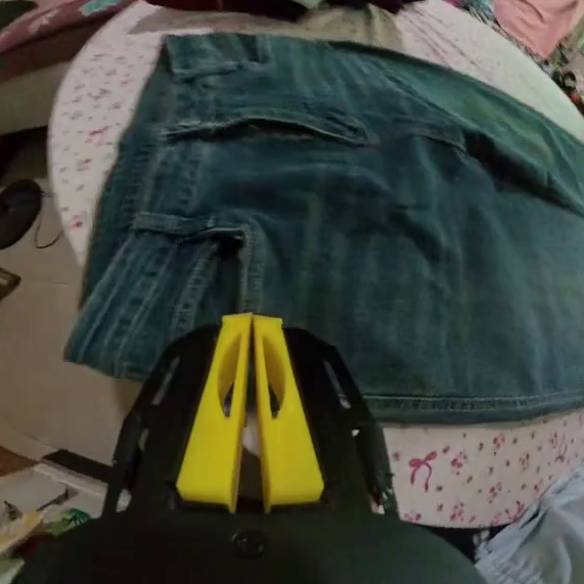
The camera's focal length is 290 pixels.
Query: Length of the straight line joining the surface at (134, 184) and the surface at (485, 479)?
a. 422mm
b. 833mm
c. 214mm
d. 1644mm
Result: a. 422mm
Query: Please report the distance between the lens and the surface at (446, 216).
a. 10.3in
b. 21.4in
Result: a. 10.3in
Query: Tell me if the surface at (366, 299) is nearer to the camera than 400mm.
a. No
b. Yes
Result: b. Yes
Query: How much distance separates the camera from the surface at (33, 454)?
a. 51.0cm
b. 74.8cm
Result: b. 74.8cm
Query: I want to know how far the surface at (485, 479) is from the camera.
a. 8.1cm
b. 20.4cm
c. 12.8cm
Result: b. 20.4cm
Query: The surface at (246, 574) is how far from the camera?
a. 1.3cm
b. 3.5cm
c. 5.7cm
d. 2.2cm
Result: b. 3.5cm
